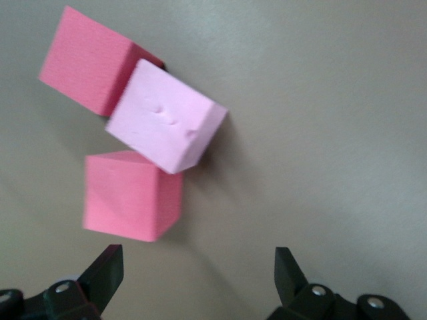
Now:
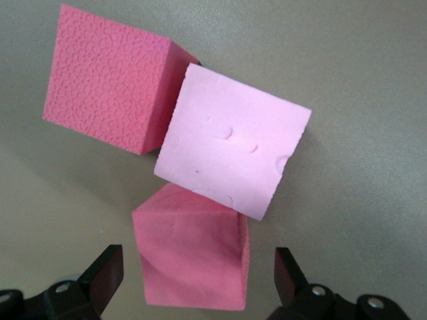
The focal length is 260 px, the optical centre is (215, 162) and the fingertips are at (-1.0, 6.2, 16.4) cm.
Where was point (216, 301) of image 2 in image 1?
[132, 231]
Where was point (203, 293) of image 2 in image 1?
[125, 224]
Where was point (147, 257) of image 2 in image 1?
[91, 190]
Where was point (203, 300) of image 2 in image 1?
[124, 229]
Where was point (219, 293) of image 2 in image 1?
[135, 225]
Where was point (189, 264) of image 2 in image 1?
[119, 200]
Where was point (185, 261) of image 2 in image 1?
[116, 197]
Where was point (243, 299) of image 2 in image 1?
[155, 234]
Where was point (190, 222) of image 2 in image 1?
[124, 169]
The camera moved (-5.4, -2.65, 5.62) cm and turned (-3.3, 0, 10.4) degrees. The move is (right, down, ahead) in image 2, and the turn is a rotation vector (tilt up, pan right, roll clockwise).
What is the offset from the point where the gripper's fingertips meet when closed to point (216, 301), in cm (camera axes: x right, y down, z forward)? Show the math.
Match in image 1: (132, 231)
Lens distortion: small
Corrected for the turn = (132, 231) rotated by (3.3, 0, -10.4) degrees = (146, 229)
Shift in y = 229 − 301 = -72 px
Pixels from centre = 229 − 162 = 67 px
Depth = (focal length × move down − pixels from centre × move ahead) ÷ shift = (260 × (-2.65) − 67 × 5.62) ÷ (-72) = (-689 − 376.54) ÷ (-72) = -1065.54 ÷ (-72) = 14.8 cm
Right of the camera = (x − centre x) × depth ÷ focal length = (216 − 215) × 14.8 ÷ 260 = 0.1 cm
Down from the camera = (y − centre y) × depth ÷ focal length = (301 − 162) × 14.8 ÷ 260 = 7.9 cm
Offset = (right, down, depth) − fingertips = (0.1, 7.9, 14.8) − (-1.0, 6.2, 16.4) = (1.1, 1.7, -1.6) cm
Would the fingertips close on that exact spot? maybe
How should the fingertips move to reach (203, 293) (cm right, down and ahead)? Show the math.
Match in image 1: (125, 224)
Lens distortion: small
Corrected for the turn = (125, 224) rotated by (3.3, 0, -10.4) degrees = (137, 223)
Shift in y = 223 − 293 = -70 px
Pixels from centre = 223 − 162 = 61 px
Depth = (focal length × move down − pixels from centre × move ahead) ÷ shift = (260 × (-2.65) − 61 × 5.62) ÷ (-70) = (-689 − 342.82) ÷ (-70) = -1031.82 ÷ (-70) = 14.7 cm
Right of the camera = (x − centre x) × depth ÷ focal length = (203 − 215) × 14.7 ÷ 260 = -0.7 cm
Down from the camera = (y − centre y) × depth ÷ focal length = (293 − 162) × 14.7 ÷ 260 = 7.4 cm
Offset = (right, down, depth) − fingertips = (-0.7, 7.4, 14.7) − (-1.0, 6.2, 16.4) = (0.3, 1.2, -1.7) cm
Would the fingertips close on that exact spot? maybe
